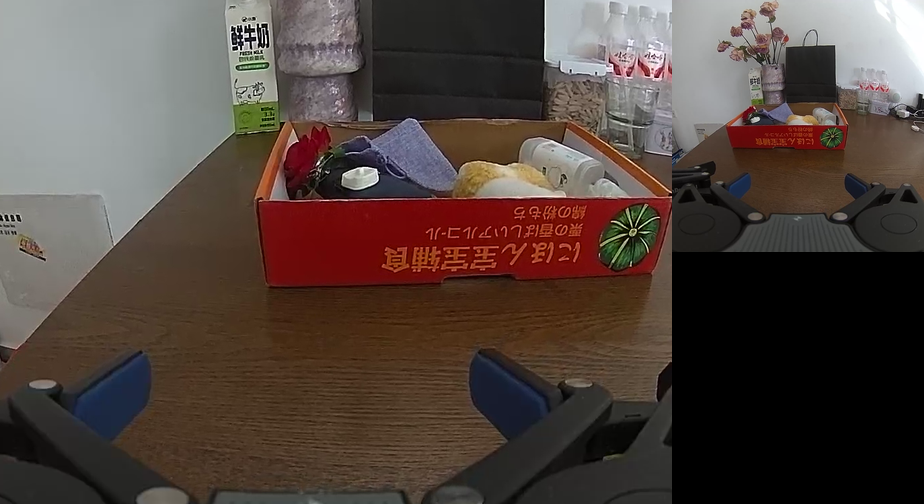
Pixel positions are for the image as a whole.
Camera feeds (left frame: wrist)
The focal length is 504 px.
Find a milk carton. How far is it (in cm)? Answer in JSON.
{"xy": [252, 63], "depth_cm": 74.8}
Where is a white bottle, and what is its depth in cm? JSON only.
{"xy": [558, 164], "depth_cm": 43.2}
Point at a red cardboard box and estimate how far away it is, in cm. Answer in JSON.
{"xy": [457, 245], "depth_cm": 34.9}
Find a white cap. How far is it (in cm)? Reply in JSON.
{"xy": [360, 181], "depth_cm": 37.8}
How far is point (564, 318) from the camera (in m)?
0.319
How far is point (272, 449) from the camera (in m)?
0.241
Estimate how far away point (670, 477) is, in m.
0.053
